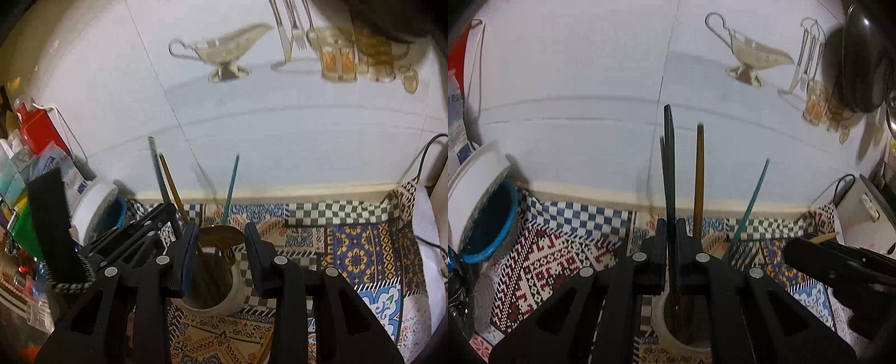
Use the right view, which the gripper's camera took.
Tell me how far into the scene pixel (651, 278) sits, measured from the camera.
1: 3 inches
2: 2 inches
1
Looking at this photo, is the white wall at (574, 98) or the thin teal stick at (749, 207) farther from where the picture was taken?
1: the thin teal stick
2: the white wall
1
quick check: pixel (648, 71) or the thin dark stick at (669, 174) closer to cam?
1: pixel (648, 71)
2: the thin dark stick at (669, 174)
2
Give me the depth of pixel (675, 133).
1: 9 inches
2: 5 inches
1
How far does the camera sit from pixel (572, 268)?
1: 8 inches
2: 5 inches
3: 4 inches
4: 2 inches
1
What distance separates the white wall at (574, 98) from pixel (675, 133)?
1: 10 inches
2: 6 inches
2
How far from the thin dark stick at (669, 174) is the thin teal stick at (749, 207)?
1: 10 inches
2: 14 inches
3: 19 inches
1
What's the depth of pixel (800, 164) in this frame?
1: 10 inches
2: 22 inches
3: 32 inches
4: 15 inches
1
